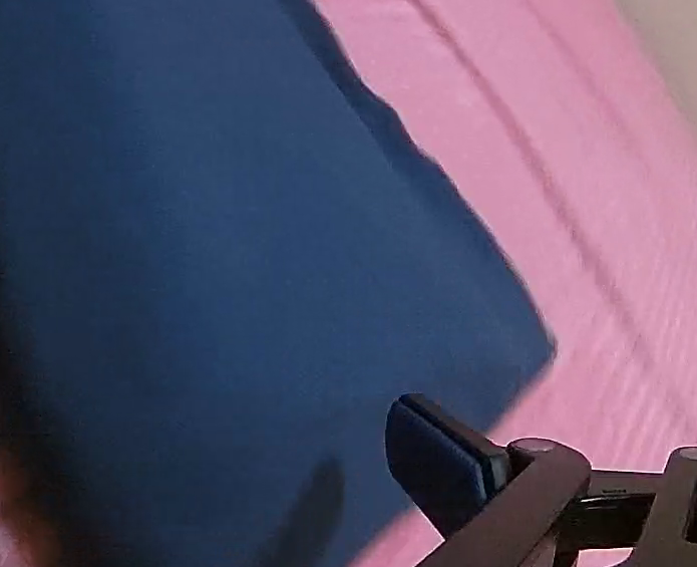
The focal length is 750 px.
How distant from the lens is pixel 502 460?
0.102 metres

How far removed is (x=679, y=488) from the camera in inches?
3.46

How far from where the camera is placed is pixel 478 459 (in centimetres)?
10.5

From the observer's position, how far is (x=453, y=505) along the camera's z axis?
10.9 cm
